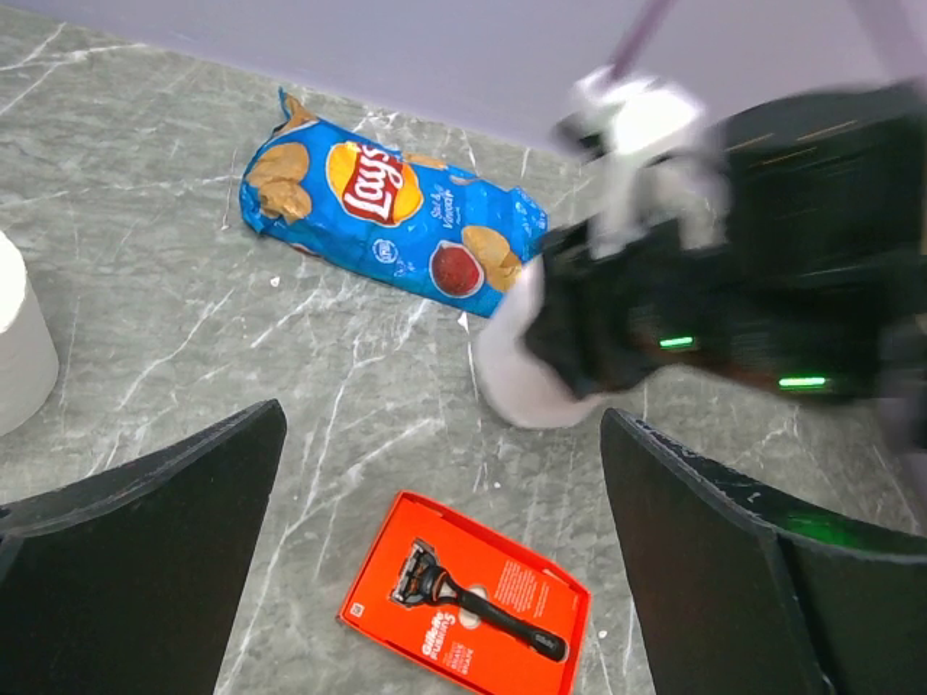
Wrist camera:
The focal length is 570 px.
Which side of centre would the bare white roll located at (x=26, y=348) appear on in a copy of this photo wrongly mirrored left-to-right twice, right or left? left
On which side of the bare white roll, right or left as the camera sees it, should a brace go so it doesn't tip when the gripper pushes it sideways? left
